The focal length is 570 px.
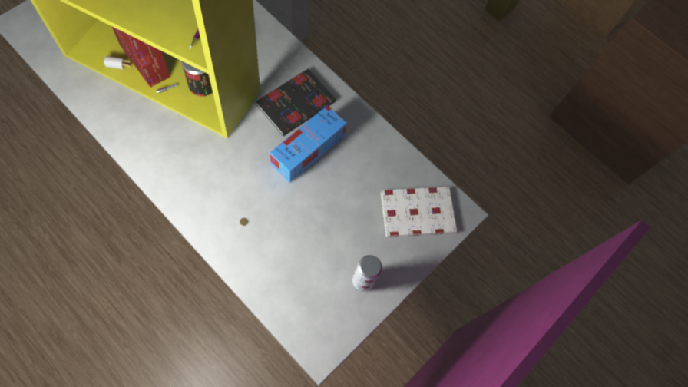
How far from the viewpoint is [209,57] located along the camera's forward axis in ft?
3.78

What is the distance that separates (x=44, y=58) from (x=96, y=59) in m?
0.14

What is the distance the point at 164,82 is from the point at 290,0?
3.532 feet

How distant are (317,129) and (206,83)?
311 mm

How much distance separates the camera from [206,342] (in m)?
2.15

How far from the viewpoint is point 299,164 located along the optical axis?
1.40 meters

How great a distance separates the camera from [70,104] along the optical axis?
1.47 metres

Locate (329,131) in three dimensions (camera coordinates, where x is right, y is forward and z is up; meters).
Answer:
(-0.036, 1.428, 0.156)

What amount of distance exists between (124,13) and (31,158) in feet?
4.67

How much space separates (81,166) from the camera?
2.38 m

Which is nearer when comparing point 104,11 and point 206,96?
point 104,11

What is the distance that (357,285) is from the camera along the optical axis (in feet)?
4.33

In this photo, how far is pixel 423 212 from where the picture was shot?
4.688ft

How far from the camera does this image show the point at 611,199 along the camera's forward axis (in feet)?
8.34

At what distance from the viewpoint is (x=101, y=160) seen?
7.852 feet

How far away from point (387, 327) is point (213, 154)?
3.678ft

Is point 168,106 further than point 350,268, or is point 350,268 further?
point 168,106

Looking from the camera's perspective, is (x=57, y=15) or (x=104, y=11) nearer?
(x=104, y=11)

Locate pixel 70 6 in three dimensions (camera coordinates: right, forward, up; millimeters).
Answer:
(-695, 1437, 475)

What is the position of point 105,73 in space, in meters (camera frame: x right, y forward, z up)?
(-0.632, 1.500, 0.319)

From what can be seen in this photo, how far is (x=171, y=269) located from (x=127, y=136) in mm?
919
